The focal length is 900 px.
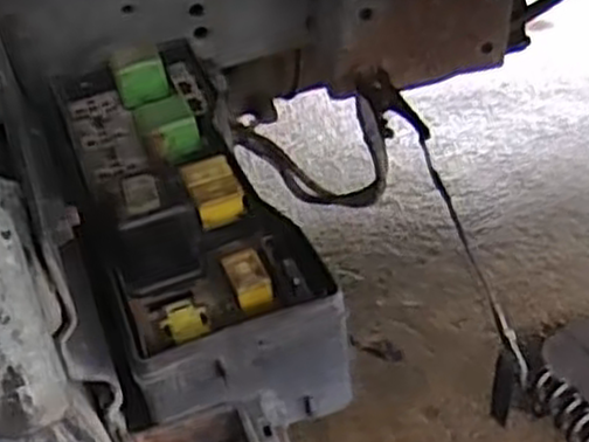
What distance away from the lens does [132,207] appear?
0.37m

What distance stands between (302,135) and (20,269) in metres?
1.49

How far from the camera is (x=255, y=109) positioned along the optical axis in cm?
105.7

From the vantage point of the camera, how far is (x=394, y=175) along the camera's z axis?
1.56 meters

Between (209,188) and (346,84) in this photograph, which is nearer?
(209,188)

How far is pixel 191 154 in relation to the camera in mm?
449

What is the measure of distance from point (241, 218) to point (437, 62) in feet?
1.11

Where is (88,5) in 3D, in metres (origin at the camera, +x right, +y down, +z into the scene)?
(-0.138, -0.144, 0.606)

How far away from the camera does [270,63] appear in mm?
1023

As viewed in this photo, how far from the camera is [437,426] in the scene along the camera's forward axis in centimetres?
104.5

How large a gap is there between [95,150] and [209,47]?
19.7 centimetres

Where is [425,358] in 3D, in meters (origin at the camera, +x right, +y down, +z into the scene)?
(0.165, 0.172, 1.120)

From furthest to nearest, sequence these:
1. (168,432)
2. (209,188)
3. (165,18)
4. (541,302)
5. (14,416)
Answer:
(541,302) > (165,18) > (209,188) > (168,432) > (14,416)

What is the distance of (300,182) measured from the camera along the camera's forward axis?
78.8 centimetres

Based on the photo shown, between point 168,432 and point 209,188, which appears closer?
point 168,432

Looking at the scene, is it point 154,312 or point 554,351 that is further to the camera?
point 554,351

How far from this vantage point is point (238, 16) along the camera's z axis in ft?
2.14

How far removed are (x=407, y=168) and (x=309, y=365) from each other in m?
1.22

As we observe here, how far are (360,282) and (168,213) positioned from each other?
3.303 feet

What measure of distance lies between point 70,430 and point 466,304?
98.1cm

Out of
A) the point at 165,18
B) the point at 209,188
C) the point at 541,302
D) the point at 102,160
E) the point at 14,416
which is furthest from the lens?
the point at 541,302

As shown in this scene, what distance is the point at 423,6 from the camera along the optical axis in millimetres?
654

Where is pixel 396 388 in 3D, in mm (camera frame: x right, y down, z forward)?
(127, 208, 1109)
